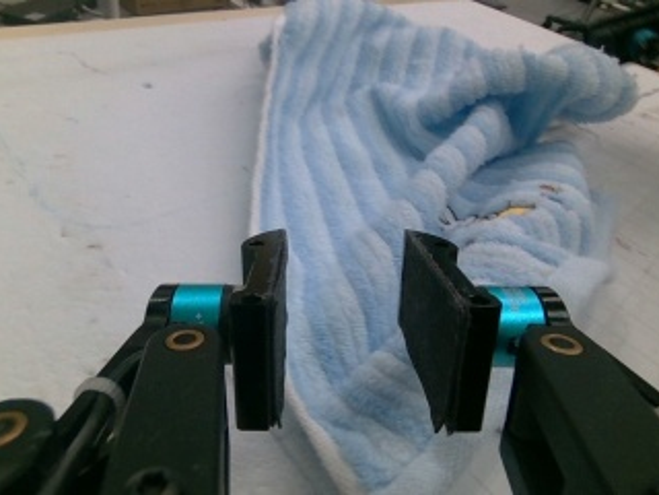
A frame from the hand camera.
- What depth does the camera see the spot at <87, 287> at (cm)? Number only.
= 15.3
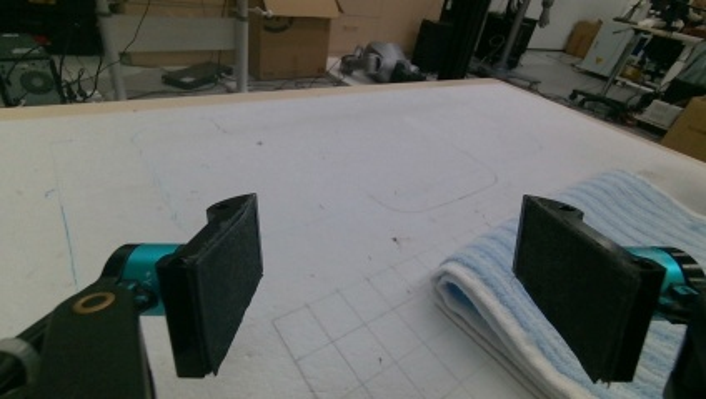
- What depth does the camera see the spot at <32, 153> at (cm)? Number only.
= 25.2
